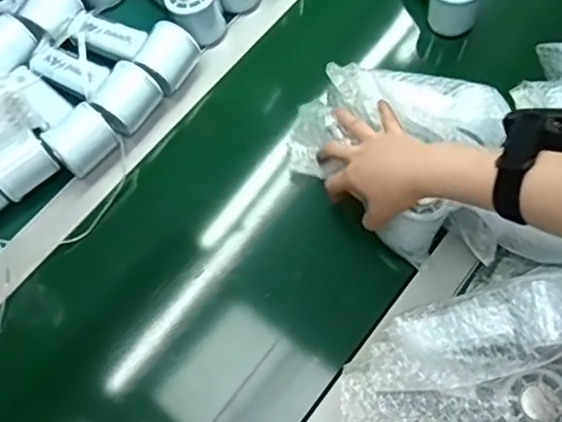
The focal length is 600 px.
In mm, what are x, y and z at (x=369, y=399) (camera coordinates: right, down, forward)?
(73, 152, 479)

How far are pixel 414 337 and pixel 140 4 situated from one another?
52.6 cm

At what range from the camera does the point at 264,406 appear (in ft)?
7.949

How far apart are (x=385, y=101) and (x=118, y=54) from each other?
0.297m

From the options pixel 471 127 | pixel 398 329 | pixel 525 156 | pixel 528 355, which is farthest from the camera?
pixel 471 127

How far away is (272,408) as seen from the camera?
2.373 metres

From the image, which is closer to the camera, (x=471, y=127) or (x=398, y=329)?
(x=398, y=329)

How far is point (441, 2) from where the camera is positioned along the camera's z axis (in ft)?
2.117

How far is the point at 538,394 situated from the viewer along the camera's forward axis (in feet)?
1.544

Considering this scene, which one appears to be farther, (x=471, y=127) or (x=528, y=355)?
(x=471, y=127)

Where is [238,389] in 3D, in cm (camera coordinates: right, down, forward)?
(-16.7, 73.2, 245.2)

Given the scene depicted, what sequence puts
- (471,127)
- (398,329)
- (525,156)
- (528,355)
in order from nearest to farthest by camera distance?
(525,156) → (528,355) → (398,329) → (471,127)

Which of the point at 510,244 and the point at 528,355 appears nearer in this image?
the point at 528,355

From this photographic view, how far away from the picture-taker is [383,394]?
18.87 inches

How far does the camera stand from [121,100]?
634mm

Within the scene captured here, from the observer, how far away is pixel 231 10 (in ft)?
2.282

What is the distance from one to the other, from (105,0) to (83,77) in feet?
0.412

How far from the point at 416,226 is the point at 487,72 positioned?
1.093m

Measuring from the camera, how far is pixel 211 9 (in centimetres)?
66.8

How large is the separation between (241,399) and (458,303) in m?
2.063

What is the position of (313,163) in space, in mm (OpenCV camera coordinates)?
(35, -50, 621)

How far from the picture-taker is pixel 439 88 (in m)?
0.604

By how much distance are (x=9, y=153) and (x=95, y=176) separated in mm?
84
